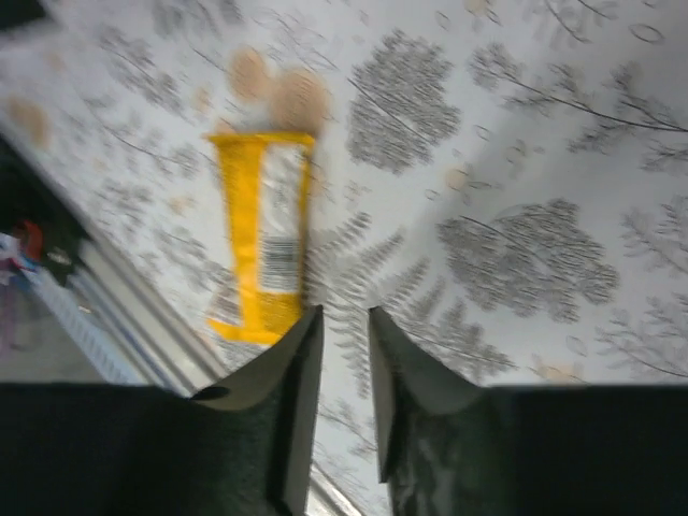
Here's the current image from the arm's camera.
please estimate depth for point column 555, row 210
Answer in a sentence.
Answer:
It's roughly 0.172 m from the lens.
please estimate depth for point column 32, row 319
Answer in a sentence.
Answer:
It's roughly 0.454 m from the lens.
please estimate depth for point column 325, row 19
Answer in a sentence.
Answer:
It's roughly 0.209 m from the lens.
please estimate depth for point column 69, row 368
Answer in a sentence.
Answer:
It's roughly 0.428 m from the lens.
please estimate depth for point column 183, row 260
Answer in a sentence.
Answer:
It's roughly 0.302 m from the lens.
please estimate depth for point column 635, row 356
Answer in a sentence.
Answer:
It's roughly 0.167 m from the lens.
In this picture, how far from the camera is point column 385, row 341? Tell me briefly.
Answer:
Depth: 0.105 m.
